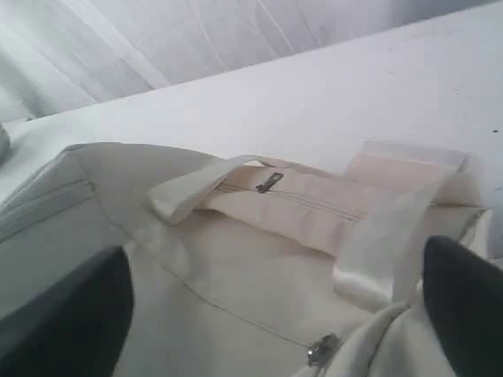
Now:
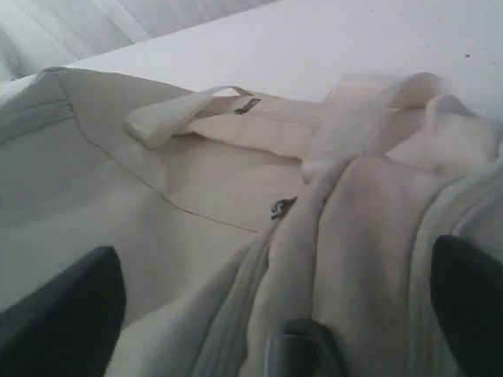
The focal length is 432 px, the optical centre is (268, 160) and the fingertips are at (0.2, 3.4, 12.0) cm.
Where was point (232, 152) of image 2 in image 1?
[254, 233]
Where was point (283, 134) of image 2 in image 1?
[309, 223]
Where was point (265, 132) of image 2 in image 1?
[290, 219]
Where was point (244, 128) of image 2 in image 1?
[267, 210]
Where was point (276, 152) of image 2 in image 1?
[303, 243]
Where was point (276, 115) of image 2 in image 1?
[300, 198]
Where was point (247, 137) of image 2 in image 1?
[271, 221]
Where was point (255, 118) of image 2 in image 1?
[278, 200]
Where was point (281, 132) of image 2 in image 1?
[307, 221]
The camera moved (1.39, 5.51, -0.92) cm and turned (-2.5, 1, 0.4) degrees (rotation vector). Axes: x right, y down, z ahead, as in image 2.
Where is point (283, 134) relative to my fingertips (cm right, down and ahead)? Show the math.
In image 1: (309, 223)
Lens distortion: small
Without the rotation = (309, 223) rotated by (2.5, -1, -0.4) degrees = (302, 204)
Disparity in y = 204 - 134 = 70 px
Pixels from centre = 204 - 160 = 44 px
Depth = (focal length * move down - pixels from centre * move ahead) / disparity = (432 * 5.51 - 44 * (-0.92)) / 70 = (2380.32 - (-40.48)) / 70 = 2420.8 / 70 = 34.6 cm
Right of the camera = (x - centre x) * depth / focal length = (283 - 268) * 34.6 / 432 = 1.2 cm
Down from the camera = (y - centre y) * depth / focal length = (134 - 160) * 34.6 / 432 = -2.1 cm
From the fingertips = (right, down, depth) - fingertips = (1.2, -2.1, 34.6) - (0.2, 3.4, 12.0) = (1.0, -5.5, 22.6) cm
If I closed now, would that point be between the fingertips? no
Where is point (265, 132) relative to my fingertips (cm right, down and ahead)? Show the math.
In image 1: (290, 219)
Lens distortion: small
Without the rotation = (290, 219) rotated by (2.5, -1, -0.4) degrees = (283, 200)
Disparity in y = 200 - 132 = 68 px
Pixels from centre = 200 - 160 = 40 px
Depth = (focal length * move down - pixels from centre * move ahead) / disparity = (432 * 5.51 - 40 * (-0.92)) / 68 = (2380.32 - (-36.8)) / 68 = 2417.12 / 68 = 35.5 cm
Right of the camera = (x - centre x) * depth / focal length = (265 - 268) * 35.5 / 432 = -0.2 cm
Down from the camera = (y - centre y) * depth / focal length = (132 - 160) * 35.5 / 432 = -2.3 cm
From the fingertips = (right, down, depth) - fingertips = (-0.2, -2.3, 35.5) - (0.2, 3.4, 12.0) = (-0.4, -5.7, 23.5) cm
If I closed now, would that point be between the fingertips? no
